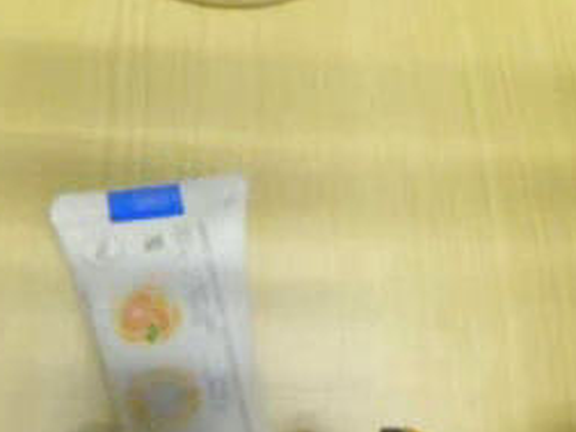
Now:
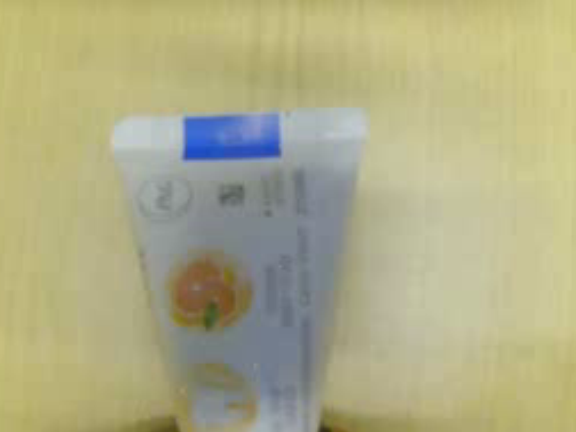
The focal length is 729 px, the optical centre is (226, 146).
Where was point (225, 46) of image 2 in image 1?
[75, 182]
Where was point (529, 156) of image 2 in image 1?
[349, 265]
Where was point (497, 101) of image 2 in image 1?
[317, 219]
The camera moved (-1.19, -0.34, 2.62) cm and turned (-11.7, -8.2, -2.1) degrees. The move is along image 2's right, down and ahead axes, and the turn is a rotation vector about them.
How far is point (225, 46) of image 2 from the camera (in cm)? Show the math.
In image 1: (75, 182)
Lens distortion: too large to triangulate
Depth by eye: about 16.8 cm
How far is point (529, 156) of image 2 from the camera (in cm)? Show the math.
In image 1: (349, 265)
Lens distortion: too large to triangulate
Depth by eye: about 16.3 cm
